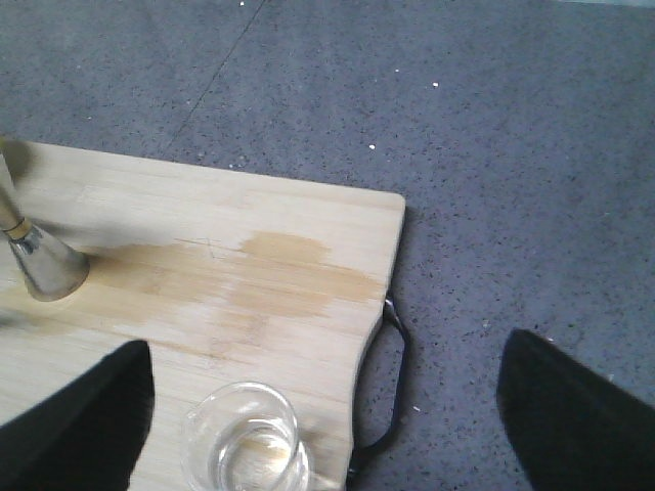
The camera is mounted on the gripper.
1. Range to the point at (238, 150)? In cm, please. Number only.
43.2
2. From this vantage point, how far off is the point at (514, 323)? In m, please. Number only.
0.313
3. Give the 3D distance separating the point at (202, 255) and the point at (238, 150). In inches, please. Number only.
4.9
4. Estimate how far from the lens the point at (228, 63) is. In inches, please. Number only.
20.3
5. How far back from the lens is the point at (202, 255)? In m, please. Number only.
0.342
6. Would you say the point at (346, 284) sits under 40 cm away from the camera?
yes
